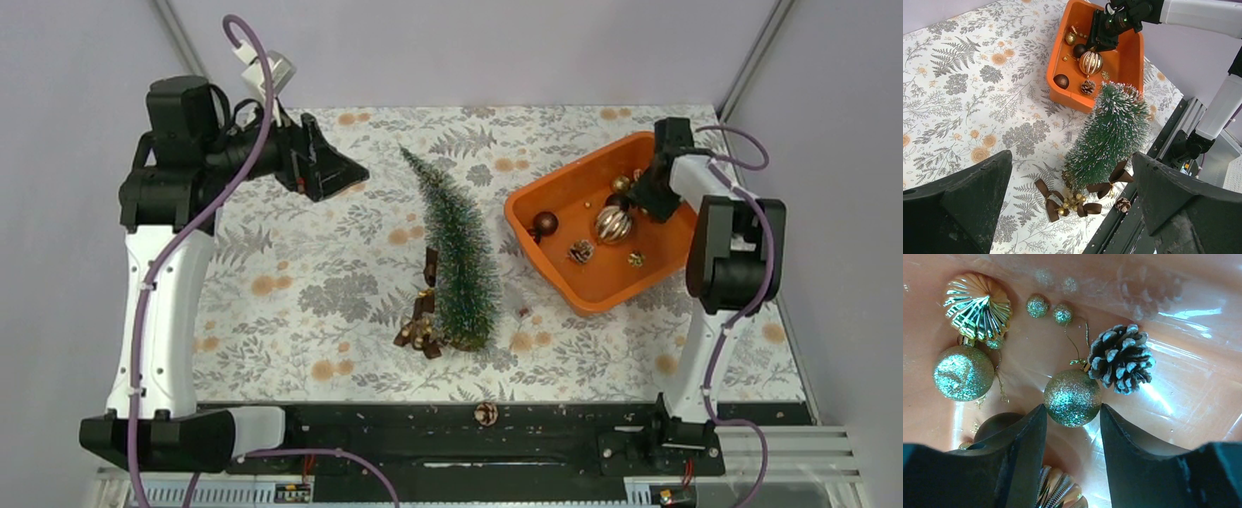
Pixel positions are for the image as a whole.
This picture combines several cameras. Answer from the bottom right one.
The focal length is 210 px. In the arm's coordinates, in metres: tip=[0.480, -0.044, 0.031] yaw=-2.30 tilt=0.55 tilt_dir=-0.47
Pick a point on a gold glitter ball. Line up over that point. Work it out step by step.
Gold glitter ball: at (1072, 398)
Going straight down, the gripper lands at: (1072, 410)
Error right in the picture ~ 0.003 m
Error up in the picture ~ 0.015 m
Picture right, in the arm's axes = (cos(yaw), sin(yaw)) = (cos(-2.30), sin(-2.30)) = (-0.666, -0.746)
Picture up, in the arm's axes = (-sin(yaw), cos(yaw)) = (0.746, -0.666)
Move = error right * picture right + error up * picture up = 0.003 * (-0.666, -0.746) + 0.015 * (0.746, -0.666) = (0.009, -0.012) m
Goal = tip + move = (0.480, -0.044) + (0.009, -0.012) = (0.489, -0.056) m
Distance to move = sqrt(0.009**2 + (-0.012)**2) = 0.015 m
Lined up before moving (within 0.02 m)? 0.015 < 0.02, so yes
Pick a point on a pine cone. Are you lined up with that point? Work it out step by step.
Pine cone: at (1121, 359)
Going straight down, the gripper lands at: (1072, 410)
Error right in the picture ~ 0.031 m
Error up in the picture ~ 0.042 m
Picture right, in the arm's axes = (cos(yaw), sin(yaw)) = (cos(-2.30), sin(-2.30)) = (-0.666, -0.746)
Picture up, in the arm's axes = (-sin(yaw), cos(yaw)) = (0.746, -0.666)
Move = error right * picture right + error up * picture up = 0.031 * (-0.666, -0.746) + 0.042 * (0.746, -0.666) = (0.011, -0.051) m
Goal = tip + move = (0.480, -0.044) + (0.011, -0.051) = (0.491, -0.095) m
Distance to move = sqrt(0.011**2 + (-0.051)**2) = 0.052 m
Lined up (within 0.02 m)? 0.052 >= 0.02, so no
